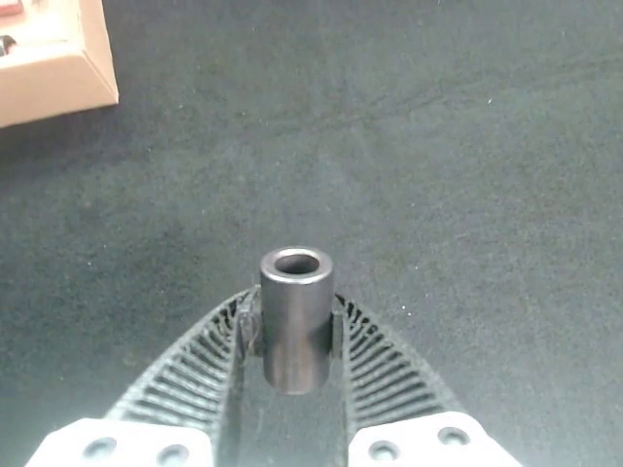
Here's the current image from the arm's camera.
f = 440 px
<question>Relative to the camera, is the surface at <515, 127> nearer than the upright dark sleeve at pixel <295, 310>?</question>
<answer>No.</answer>
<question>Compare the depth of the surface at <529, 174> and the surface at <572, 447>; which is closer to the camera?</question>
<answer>The surface at <572, 447>.</answer>
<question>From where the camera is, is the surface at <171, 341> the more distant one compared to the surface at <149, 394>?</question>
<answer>Yes.</answer>
